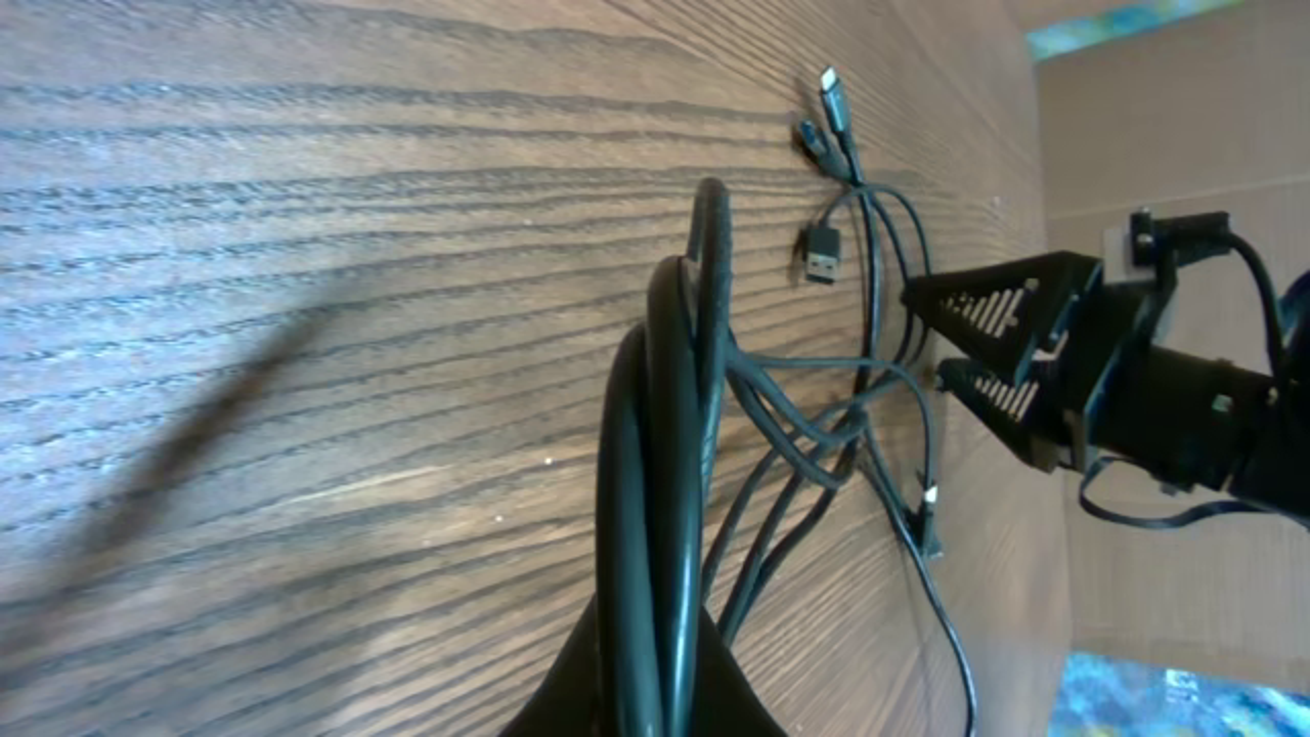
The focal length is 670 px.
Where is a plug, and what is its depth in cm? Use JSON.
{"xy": [821, 236], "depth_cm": 28.8}
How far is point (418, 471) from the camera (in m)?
0.135
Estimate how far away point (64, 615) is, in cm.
9.1
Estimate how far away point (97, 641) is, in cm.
9.4
